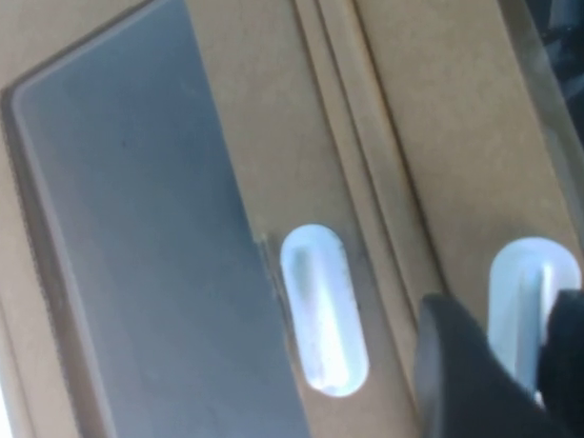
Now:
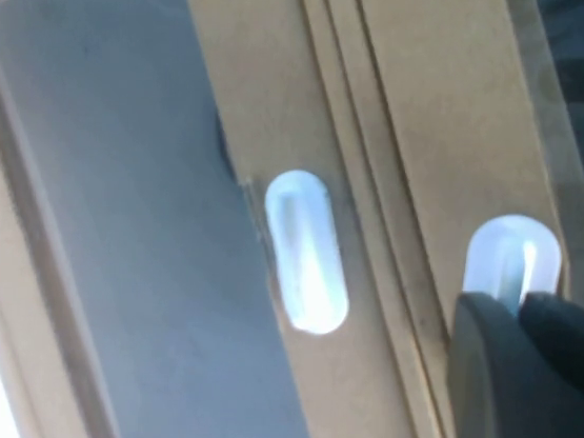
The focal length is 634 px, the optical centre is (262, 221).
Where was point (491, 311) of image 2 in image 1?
on the gripper
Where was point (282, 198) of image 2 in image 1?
[296, 252]
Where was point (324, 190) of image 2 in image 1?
[339, 242]
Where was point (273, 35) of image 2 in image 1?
[281, 96]
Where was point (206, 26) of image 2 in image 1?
[218, 92]
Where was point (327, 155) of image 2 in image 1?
[340, 209]
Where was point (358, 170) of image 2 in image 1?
[371, 222]
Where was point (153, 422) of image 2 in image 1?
out of view
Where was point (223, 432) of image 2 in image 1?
out of view
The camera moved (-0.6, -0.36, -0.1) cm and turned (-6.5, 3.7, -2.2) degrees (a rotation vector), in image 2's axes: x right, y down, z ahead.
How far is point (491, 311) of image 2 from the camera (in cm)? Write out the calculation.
In image 1: it moves with the camera, so can't triangulate
Depth ≈ 10.7 cm
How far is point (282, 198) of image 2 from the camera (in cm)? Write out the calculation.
In image 1: (296, 252)
Lens distortion: small
Without the rotation = (296, 252) rotated by (6.5, -3.7, 2.2) degrees = (255, 180)
Disparity in x = 255 - 282 = -27 px
Pixels from centre = 255 - 262 = -7 px
Depth = (focal length * move right - pixels from centre * move ahead) / disparity = (634 * (-0.6) - (-7) * (-0.1)) / (-27) = (-380.4 - 0.7) / (-27) = -381.1 / (-27) = 14.1 cm
